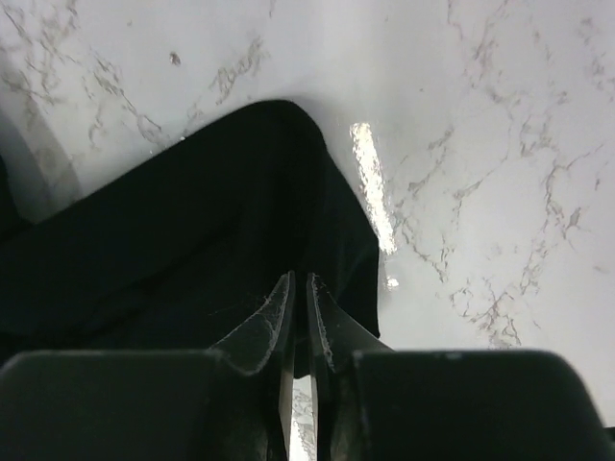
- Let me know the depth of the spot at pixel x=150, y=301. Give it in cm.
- About 20.7cm from the camera.
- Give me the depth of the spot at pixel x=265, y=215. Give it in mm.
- Depth: 203mm.
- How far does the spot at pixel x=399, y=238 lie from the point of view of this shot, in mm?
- 224mm or so.
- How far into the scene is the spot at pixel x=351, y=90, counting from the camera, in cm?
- Close to 19.6cm.
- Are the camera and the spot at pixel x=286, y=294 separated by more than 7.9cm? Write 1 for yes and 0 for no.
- 1
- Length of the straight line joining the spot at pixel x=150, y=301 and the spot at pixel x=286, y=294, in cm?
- Around 12.0cm.
